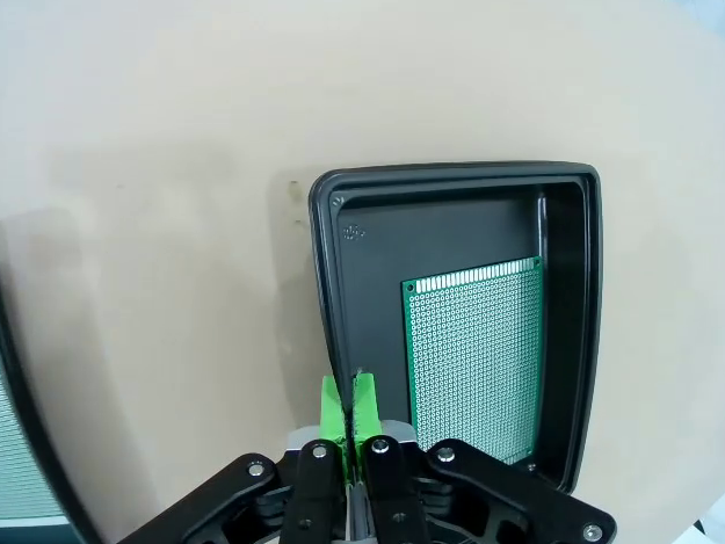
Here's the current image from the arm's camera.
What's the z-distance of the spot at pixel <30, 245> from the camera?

13.4 cm

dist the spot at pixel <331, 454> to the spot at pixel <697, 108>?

36.4 cm

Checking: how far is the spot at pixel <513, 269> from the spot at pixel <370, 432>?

10.4 cm

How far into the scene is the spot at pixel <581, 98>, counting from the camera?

20.3 cm

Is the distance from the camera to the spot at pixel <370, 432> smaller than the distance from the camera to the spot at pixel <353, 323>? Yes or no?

Yes

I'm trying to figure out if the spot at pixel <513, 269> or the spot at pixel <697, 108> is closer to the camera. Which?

The spot at pixel <513, 269>

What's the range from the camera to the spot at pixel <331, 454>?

10.4 cm

